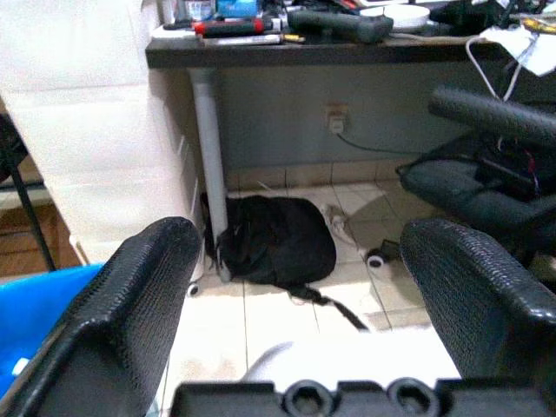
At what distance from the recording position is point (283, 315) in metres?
0.98

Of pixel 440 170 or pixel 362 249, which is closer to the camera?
pixel 440 170

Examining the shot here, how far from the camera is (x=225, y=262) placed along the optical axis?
1.01 metres

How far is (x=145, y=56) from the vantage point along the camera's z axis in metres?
0.65

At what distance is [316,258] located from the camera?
1050 millimetres

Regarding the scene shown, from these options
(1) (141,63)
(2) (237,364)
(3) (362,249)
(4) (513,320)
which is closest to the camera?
(4) (513,320)

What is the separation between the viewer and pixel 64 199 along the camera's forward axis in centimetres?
80.5

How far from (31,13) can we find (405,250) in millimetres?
731

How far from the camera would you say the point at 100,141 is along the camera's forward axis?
0.73 m

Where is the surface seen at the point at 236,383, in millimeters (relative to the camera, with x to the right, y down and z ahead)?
(-7, 30, 59)

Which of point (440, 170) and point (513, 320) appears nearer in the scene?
point (513, 320)

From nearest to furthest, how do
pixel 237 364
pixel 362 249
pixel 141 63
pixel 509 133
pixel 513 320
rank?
1. pixel 513 320
2. pixel 509 133
3. pixel 141 63
4. pixel 237 364
5. pixel 362 249

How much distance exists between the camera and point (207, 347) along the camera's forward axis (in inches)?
36.03

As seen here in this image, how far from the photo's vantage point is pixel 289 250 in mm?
1044

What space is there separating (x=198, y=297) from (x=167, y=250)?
101.5cm

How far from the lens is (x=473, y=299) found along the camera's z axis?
0.230 feet

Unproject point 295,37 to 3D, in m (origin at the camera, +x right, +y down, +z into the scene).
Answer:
(0.033, -0.310, 0.650)

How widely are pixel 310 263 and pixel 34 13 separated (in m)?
0.83

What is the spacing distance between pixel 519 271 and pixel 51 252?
1.35m

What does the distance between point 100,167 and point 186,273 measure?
76.9cm

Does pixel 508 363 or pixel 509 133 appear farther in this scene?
pixel 509 133

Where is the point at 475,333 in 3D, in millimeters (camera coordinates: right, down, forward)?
(40, 26, 71)

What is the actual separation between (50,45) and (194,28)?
24.9 cm
